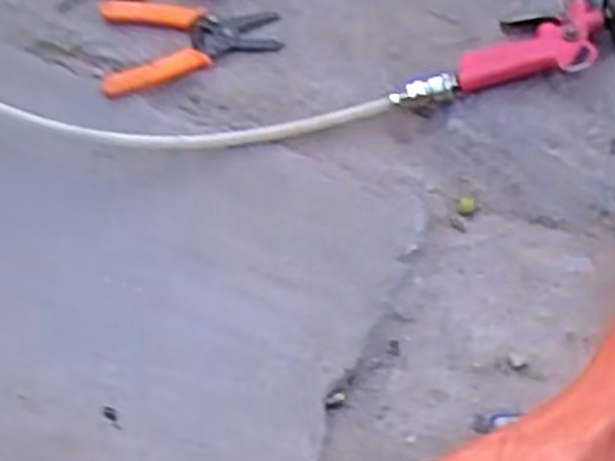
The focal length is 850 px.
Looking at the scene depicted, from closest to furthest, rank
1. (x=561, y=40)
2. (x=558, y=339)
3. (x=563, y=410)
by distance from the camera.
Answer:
(x=563, y=410) < (x=558, y=339) < (x=561, y=40)

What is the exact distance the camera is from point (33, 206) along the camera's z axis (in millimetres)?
651

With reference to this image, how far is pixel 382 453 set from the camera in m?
0.57

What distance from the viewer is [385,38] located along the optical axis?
70.8 cm

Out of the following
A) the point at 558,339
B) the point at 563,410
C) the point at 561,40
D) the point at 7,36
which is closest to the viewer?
the point at 563,410

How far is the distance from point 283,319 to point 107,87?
0.26 m

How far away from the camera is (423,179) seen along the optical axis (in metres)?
0.66

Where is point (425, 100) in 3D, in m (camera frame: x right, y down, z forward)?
(0.095, -0.104, 0.679)

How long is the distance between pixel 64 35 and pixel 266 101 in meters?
0.19

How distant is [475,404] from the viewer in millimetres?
576

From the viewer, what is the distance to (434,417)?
58.0 cm

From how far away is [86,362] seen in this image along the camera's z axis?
61.0 cm

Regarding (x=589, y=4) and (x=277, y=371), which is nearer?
(x=277, y=371)

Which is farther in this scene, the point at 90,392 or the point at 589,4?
the point at 589,4

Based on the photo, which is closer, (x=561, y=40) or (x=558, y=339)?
(x=558, y=339)

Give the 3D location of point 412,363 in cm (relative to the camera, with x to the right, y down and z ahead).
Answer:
(7.4, 9.4, 59.9)

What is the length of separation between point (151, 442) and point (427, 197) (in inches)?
10.67

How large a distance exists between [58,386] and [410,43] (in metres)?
0.39

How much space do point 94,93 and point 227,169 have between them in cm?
13.7

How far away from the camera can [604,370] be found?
273 millimetres

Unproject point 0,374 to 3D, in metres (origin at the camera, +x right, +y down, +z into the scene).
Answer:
(-0.218, 0.103, 0.619)

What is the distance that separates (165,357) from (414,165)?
243 millimetres

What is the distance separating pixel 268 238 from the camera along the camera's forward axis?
0.64 meters
